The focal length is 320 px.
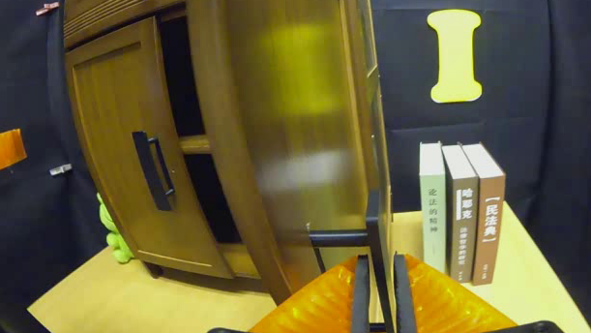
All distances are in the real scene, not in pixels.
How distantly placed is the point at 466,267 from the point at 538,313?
18.2cm

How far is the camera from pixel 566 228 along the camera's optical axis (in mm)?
758

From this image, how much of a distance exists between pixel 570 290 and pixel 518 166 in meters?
0.618

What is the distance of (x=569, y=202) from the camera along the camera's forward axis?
0.736 metres

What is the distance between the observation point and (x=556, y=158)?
774 mm

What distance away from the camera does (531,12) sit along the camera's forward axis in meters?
0.641

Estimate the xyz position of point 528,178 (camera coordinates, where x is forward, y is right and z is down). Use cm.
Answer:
(88.9, 82.7, 8.6)

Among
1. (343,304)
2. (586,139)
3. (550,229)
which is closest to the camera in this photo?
(343,304)

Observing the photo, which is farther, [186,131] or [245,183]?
[186,131]

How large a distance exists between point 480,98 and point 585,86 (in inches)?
14.00

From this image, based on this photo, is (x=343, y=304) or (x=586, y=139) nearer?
(x=343, y=304)

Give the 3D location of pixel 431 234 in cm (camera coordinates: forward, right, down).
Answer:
(51.2, 23.8, 14.9)

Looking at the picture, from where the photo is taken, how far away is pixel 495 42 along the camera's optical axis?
0.718m

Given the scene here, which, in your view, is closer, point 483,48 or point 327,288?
point 327,288

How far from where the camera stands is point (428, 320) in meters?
0.083

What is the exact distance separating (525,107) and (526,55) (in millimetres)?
201

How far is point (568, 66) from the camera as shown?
0.624 metres

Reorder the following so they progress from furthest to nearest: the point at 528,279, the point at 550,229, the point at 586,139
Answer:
the point at 550,229
the point at 586,139
the point at 528,279

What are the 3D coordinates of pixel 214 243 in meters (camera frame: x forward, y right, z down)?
(0.542, -0.153, 0.161)

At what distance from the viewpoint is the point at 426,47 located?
77.6 cm

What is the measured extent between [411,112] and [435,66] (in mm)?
179

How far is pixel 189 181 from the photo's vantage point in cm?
49.0

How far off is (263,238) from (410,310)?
2.56 inches
